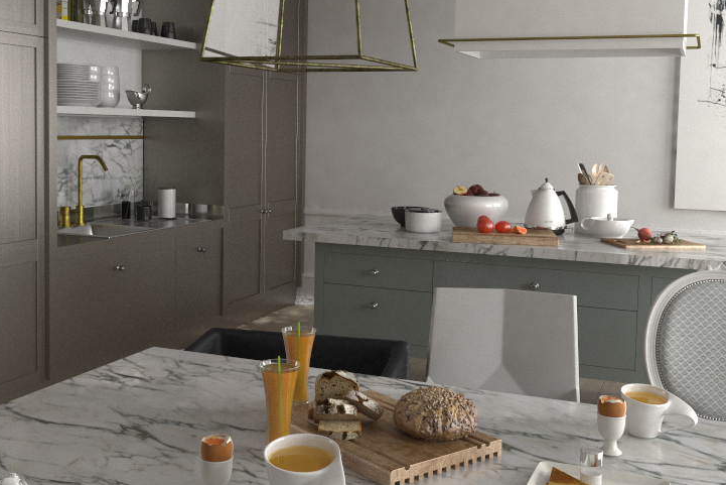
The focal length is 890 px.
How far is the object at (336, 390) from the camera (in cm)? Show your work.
Edge pixels: (314, 388), (359, 388)
True size ≈ 8.6 cm
Size in pixels = 359 − 314 = 45 px
Distance from the camera = focal length × true size ÷ size in pixels = 890 × 8.6 ÷ 45 = 170.1 cm
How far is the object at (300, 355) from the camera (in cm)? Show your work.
Edge pixels: (295, 325), (308, 402)
True size ≈ 15.6 cm
Size in pixels = √((308 − 295)² + (402 − 325)²) = 78 px
Distance from the camera = focal length × true size ÷ size in pixels = 890 × 15.6 ÷ 78 = 178.0 cm
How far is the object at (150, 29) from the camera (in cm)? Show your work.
Edge pixels: (131, 23), (175, 31)
True size ≈ 24.0 cm
Size in pixels = √((175 − 131)² + (31 − 23)²) = 45 px
Distance from the camera = focal length × true size ÷ size in pixels = 890 × 24.0 ÷ 45 = 474.7 cm
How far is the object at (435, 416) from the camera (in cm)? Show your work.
Edge pixels: (394, 409), (478, 418)
True size ≈ 15.3 cm
Size in pixels = √((478 − 394)² + (418 − 409)²) = 84 px
Distance from the camera = focal length × true size ÷ size in pixels = 890 × 15.3 ÷ 84 = 162.1 cm
